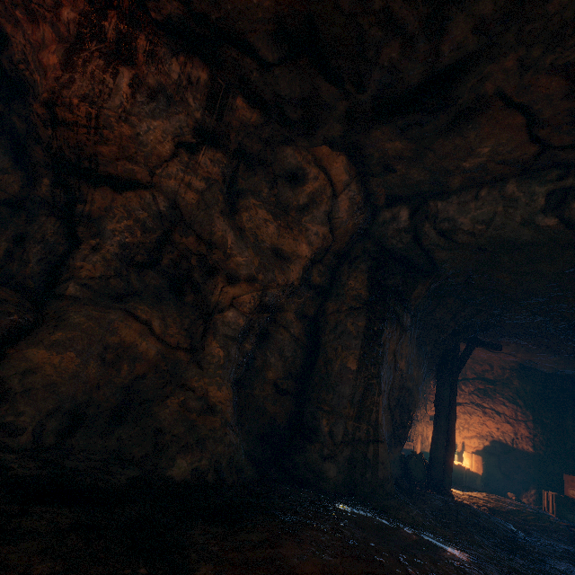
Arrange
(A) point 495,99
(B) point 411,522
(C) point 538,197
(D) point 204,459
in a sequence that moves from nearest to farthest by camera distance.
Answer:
(D) point 204,459 → (A) point 495,99 → (B) point 411,522 → (C) point 538,197

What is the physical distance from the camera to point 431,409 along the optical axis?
1234 cm

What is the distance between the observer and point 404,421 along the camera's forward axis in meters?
7.15

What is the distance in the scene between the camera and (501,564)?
125 inches

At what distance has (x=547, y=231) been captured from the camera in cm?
452

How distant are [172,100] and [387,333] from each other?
5.36 meters

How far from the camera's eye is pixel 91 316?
139 inches

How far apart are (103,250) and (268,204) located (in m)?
2.64

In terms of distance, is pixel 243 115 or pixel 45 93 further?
pixel 243 115

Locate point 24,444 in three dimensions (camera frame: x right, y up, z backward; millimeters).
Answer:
(-2428, -1448, -2656)

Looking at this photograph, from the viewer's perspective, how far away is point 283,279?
197 inches

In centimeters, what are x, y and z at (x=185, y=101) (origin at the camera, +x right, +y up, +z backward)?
(-138, 252, -389)

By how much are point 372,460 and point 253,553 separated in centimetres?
343

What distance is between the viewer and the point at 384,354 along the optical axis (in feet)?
18.5

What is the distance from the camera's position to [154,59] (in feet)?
11.6

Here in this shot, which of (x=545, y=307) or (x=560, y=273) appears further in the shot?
(x=545, y=307)

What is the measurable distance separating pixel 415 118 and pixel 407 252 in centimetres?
258

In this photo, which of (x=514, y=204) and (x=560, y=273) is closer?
(x=514, y=204)

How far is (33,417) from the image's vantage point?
2.74 meters

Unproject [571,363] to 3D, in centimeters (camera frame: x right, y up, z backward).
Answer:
(889, -237, -899)

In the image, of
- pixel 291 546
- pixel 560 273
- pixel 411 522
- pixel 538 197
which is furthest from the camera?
pixel 560 273

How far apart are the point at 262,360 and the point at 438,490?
5.45m

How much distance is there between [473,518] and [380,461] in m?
2.27
